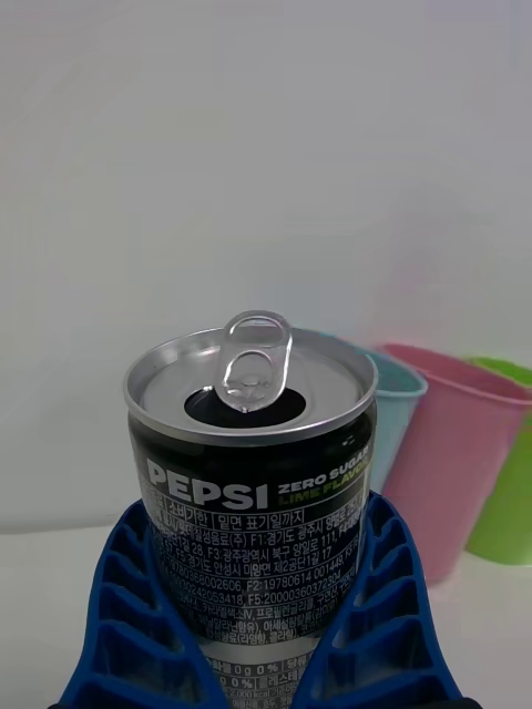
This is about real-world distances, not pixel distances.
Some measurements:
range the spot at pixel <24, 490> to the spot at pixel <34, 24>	36 cm
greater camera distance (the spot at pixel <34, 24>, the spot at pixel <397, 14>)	the spot at pixel <397, 14>
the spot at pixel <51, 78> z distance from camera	30 cm
